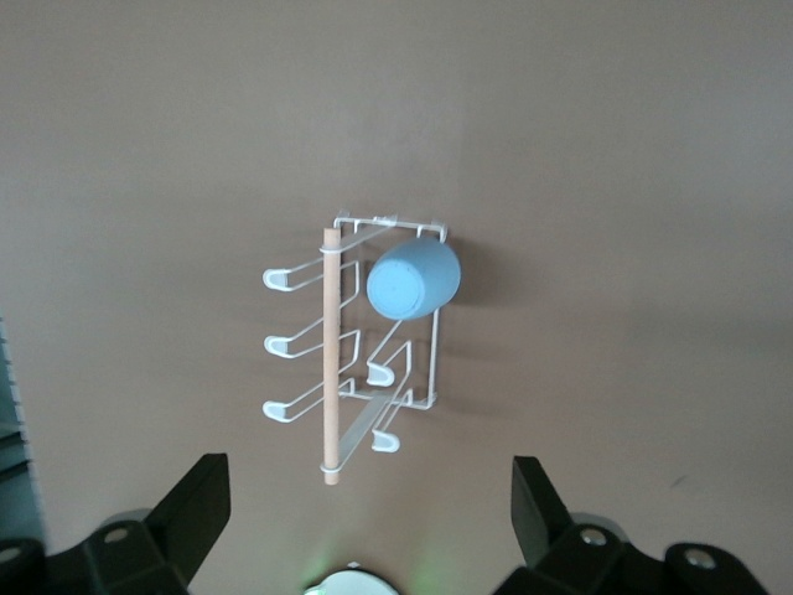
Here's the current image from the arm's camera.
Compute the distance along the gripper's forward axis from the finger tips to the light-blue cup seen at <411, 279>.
0.248m

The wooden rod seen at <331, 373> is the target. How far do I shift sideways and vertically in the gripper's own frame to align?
left by 0.053m / down by 0.026m

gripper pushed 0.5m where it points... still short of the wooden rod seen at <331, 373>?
nope

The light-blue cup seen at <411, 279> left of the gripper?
nope

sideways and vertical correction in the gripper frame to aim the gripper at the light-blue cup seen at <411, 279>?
right by 0.020m / up by 0.060m

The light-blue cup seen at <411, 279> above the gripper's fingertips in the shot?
yep

